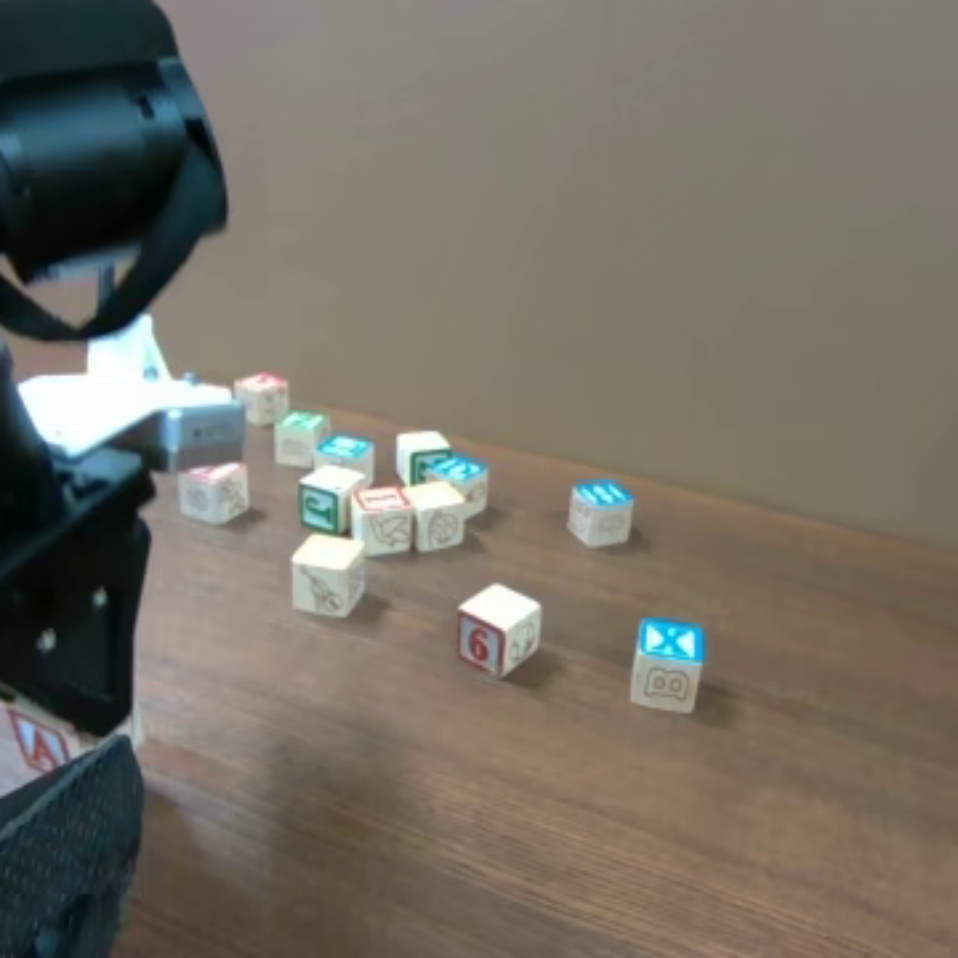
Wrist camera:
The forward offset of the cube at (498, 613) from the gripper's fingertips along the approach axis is 10.9 inches.
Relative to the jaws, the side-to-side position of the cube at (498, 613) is 1.2 inches to the left.
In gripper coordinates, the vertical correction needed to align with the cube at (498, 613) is 6.3 inches down.
